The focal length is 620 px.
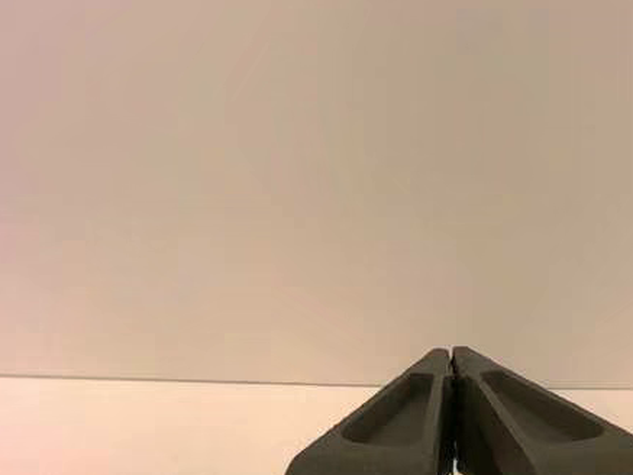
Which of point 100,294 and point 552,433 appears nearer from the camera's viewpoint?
point 552,433

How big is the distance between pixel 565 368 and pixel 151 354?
0.446m

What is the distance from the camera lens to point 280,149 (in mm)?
569

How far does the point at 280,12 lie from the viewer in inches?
20.43

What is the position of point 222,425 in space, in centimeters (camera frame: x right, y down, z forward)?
(-9.4, 19.4, 64.5)

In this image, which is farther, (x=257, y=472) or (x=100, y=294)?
(x=100, y=294)

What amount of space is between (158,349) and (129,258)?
11.1 cm

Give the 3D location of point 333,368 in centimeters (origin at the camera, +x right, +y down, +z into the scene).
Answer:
(2.1, 14.2, 66.4)

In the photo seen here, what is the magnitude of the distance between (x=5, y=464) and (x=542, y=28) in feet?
2.077

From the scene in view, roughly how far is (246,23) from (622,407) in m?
0.515

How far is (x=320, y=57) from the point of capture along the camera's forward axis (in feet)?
1.729

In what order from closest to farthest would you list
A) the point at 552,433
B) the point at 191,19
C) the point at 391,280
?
the point at 552,433, the point at 191,19, the point at 391,280

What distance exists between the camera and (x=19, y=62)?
583 mm

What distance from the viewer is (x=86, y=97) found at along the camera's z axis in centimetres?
58.4

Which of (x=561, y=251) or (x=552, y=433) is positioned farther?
(x=561, y=251)

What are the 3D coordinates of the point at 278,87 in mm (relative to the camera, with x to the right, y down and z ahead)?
(-29, -128, 545)

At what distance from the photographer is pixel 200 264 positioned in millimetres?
637

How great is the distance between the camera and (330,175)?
22.47 inches

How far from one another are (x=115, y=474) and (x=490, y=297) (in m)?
0.394

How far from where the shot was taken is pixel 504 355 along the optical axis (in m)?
0.617

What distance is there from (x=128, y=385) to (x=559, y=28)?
57.5 centimetres

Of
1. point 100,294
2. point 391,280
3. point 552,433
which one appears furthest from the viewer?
point 100,294

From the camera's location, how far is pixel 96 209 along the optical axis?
0.633 m
